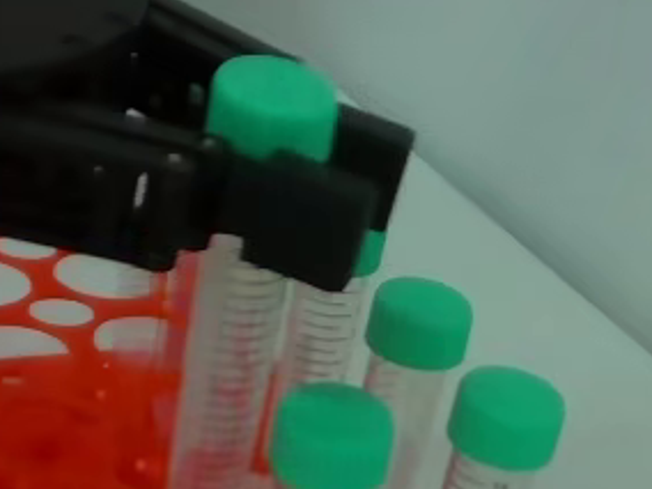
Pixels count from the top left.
Q: From where this photo was taken, how far away is the surface at <157, 297>?
A: 395 mm
Q: Compared with the surface at <67, 283>, is the test tube at <221, 389> farther from the camera? True or false?
A: false
Q: Q: distance between the surface at <157, 297> and the test tube at <221, 389>?
A: 135 mm
Q: What depth does the camera see the surface at <375, 58> at?
A: 695 mm
